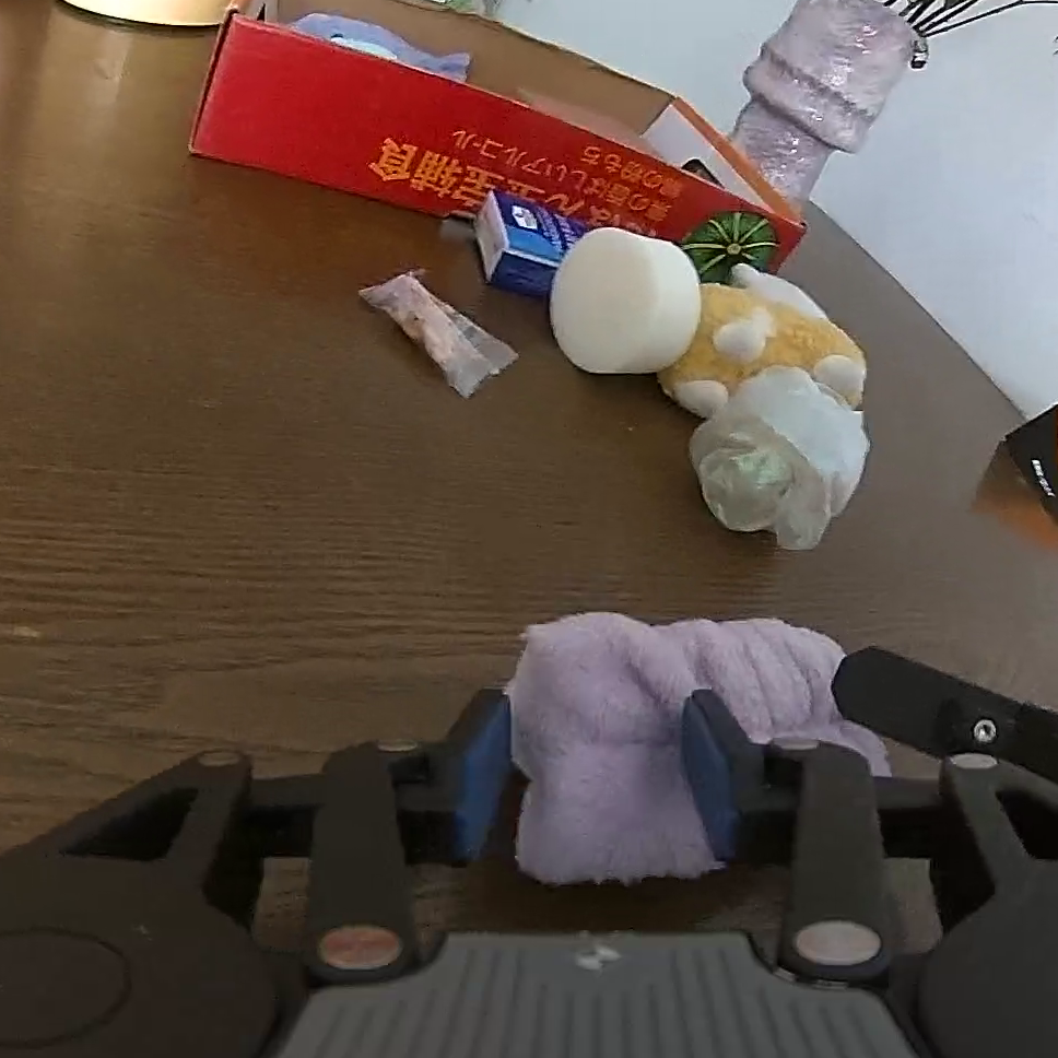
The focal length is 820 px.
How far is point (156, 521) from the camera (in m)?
0.184
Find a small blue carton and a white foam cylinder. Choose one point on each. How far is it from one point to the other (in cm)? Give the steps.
Small blue carton: at (526, 242), depth: about 34.8 cm
White foam cylinder: at (624, 302), depth: about 31.8 cm
Gap across the image: about 5.5 cm
Depth gap = 34.8 - 31.8 = 3.0 cm
Total distance = sqrt(gap across the image^2 + depth gap^2) = sqrt(5.5^2 + 3.0^2) = 6.3 cm
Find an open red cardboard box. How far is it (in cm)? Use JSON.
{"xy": [433, 138], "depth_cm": 34.4}
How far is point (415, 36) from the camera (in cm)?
48.9
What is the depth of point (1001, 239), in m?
0.759
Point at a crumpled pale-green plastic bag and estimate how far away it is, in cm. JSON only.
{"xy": [772, 466], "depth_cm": 28.4}
